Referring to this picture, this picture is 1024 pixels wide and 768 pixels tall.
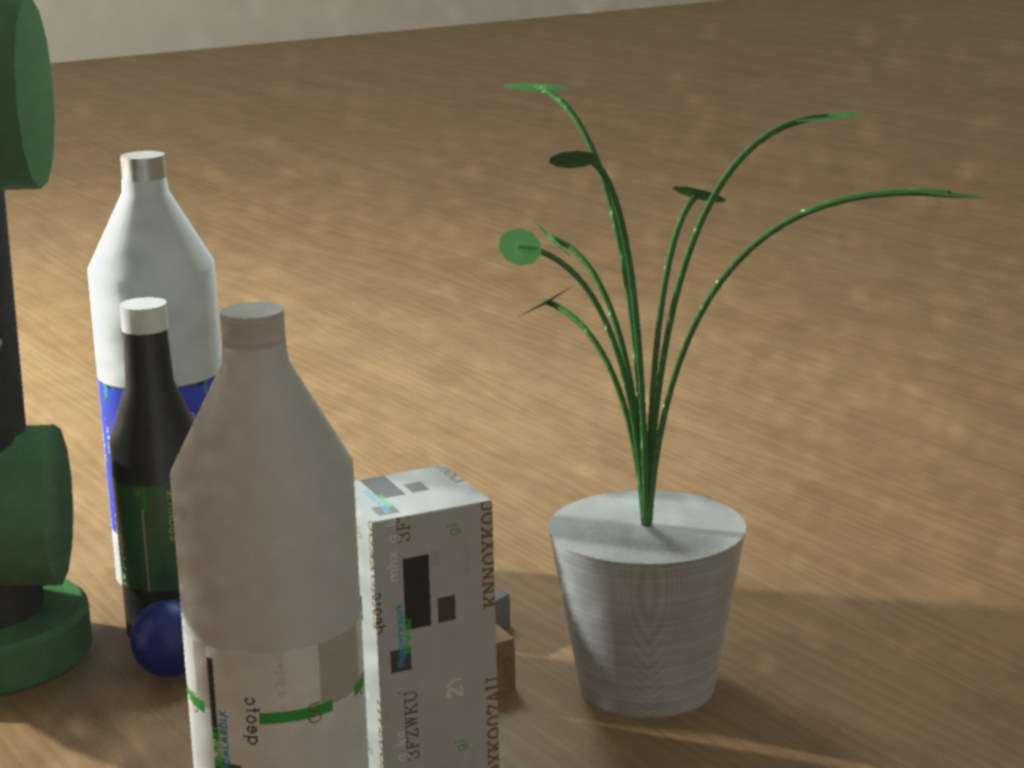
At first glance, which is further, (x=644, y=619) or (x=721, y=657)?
(x=721, y=657)

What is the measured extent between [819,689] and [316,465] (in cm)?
43.9

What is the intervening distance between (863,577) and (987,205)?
1.326 m

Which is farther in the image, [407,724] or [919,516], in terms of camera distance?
[919,516]

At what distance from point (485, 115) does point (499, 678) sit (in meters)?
2.316

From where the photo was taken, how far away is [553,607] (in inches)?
50.52

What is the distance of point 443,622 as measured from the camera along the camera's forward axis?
96.9 cm

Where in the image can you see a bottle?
(146,458)

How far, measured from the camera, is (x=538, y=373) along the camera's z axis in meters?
1.818

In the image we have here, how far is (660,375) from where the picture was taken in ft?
3.615

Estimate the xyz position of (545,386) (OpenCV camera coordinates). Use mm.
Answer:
(32, 2, 1776)

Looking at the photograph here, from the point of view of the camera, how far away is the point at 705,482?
1.514m

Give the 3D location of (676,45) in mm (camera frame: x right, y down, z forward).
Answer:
(386, -794, 4303)

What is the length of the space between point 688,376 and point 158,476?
28.46 inches

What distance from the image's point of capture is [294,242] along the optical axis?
2.402 meters

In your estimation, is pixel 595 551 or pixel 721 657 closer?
pixel 595 551

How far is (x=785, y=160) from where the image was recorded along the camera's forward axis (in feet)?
9.444

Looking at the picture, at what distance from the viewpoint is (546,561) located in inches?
53.62
